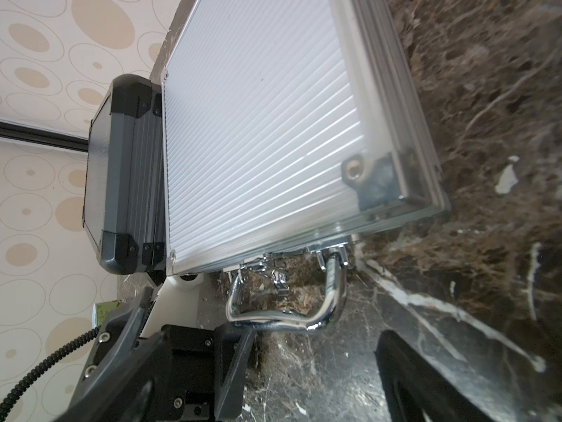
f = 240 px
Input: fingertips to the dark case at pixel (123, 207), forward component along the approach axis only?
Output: Approx. 0.180 m.
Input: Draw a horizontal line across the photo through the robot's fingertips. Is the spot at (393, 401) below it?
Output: Yes.
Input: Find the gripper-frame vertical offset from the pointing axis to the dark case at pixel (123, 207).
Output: 0.031 m down.
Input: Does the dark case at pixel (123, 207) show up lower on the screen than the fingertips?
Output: No.
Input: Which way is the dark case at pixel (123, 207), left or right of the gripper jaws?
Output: Left.
